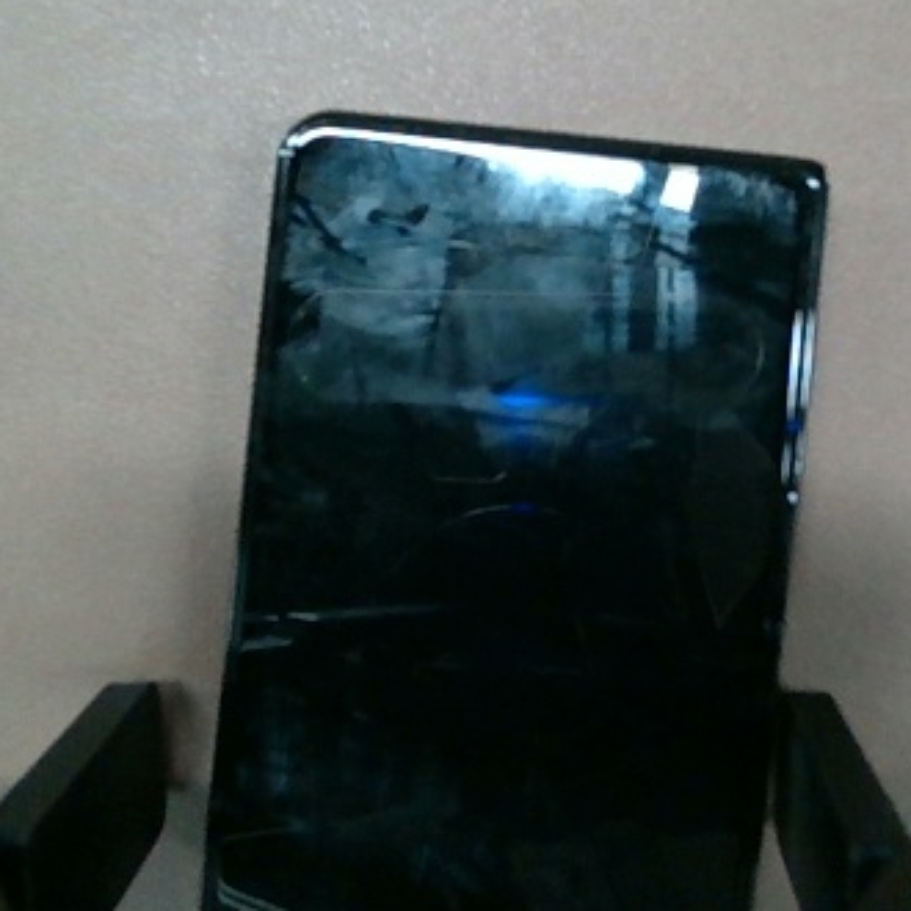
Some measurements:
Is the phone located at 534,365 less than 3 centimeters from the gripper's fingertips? No.
